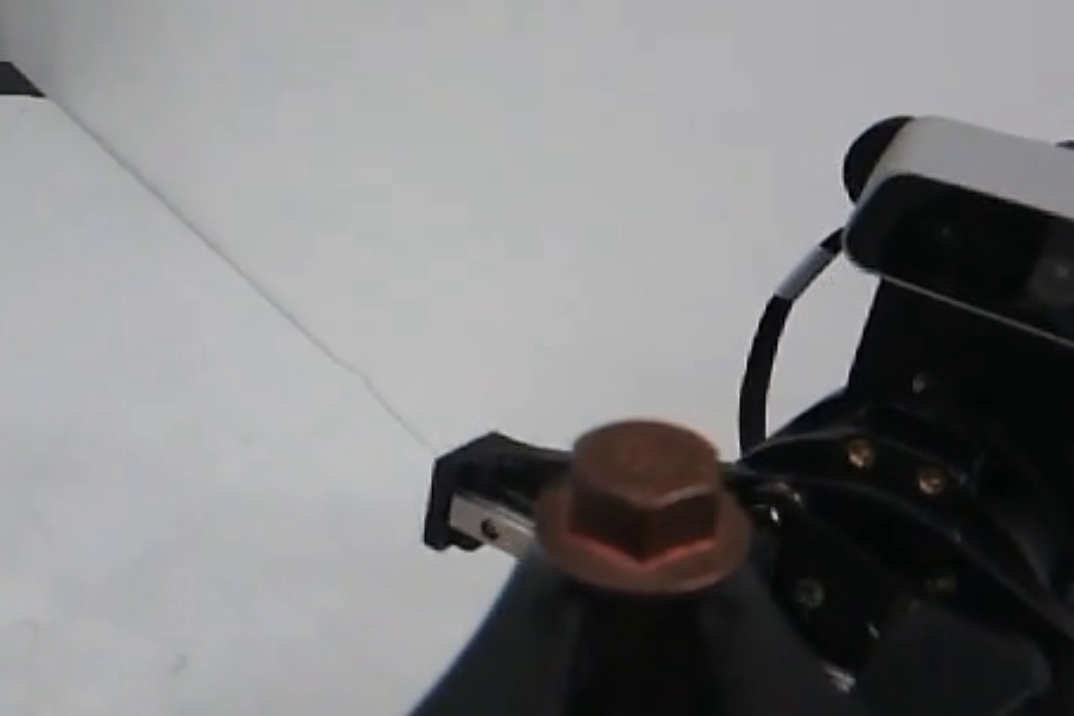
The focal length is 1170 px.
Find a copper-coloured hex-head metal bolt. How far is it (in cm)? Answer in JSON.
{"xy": [643, 518], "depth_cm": 9.9}
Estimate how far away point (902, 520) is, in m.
0.184
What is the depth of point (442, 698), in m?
0.086
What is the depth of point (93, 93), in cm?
76.9
